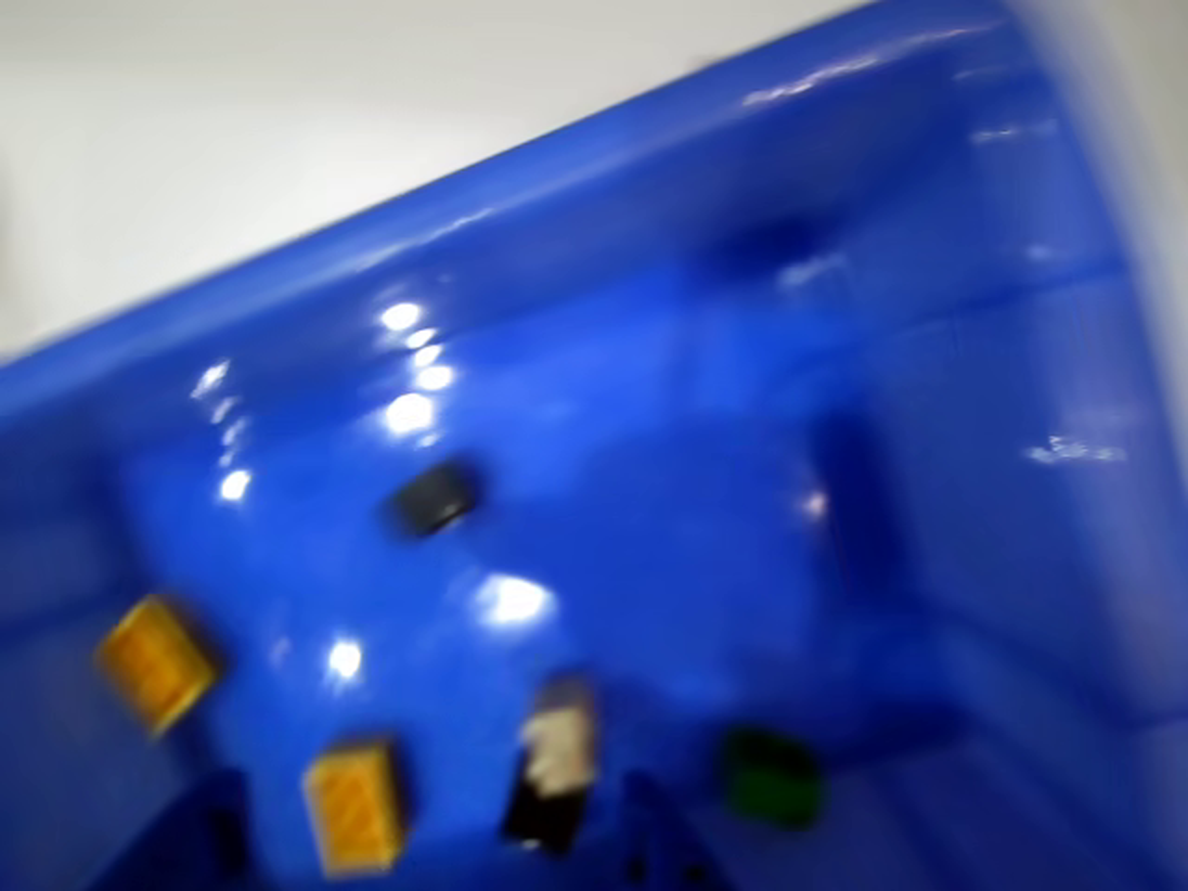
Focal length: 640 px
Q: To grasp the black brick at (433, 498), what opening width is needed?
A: I'd put it at 13mm.
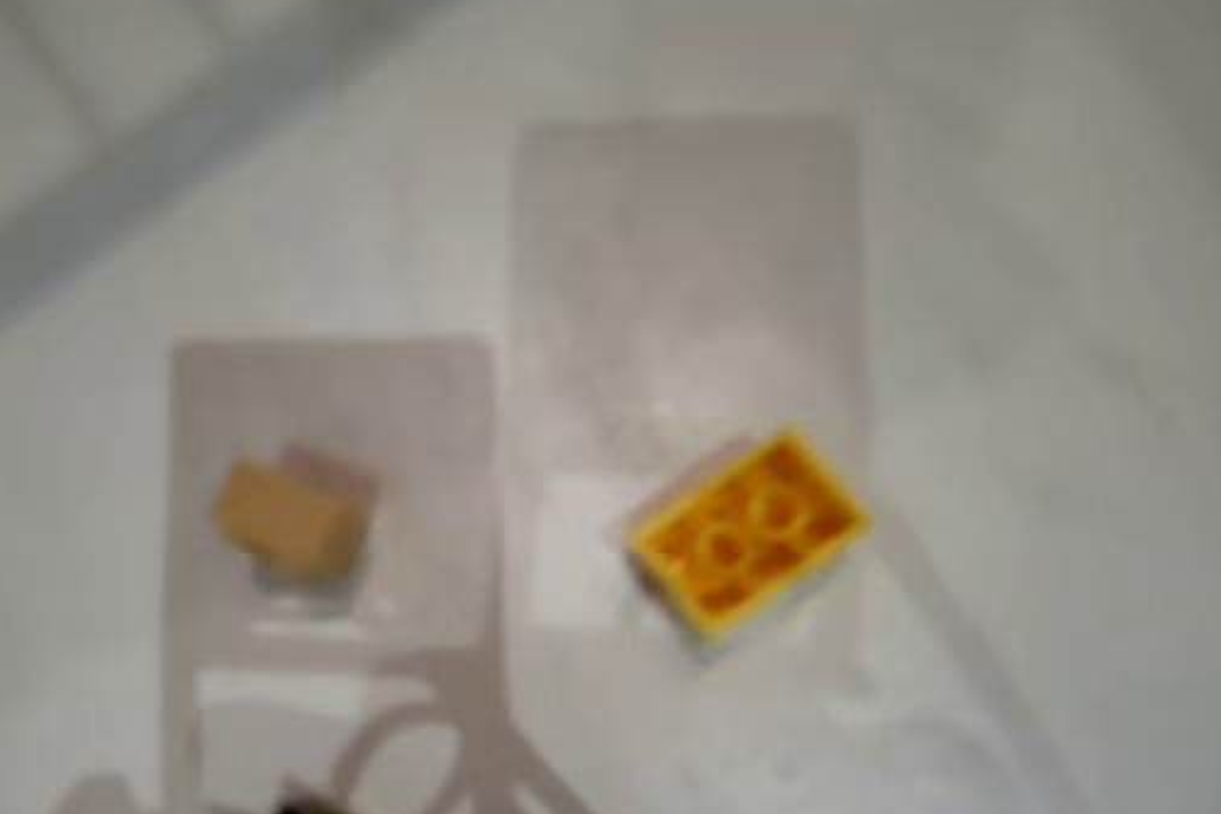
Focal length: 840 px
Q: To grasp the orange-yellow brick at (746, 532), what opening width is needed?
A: I'd put it at 16mm.
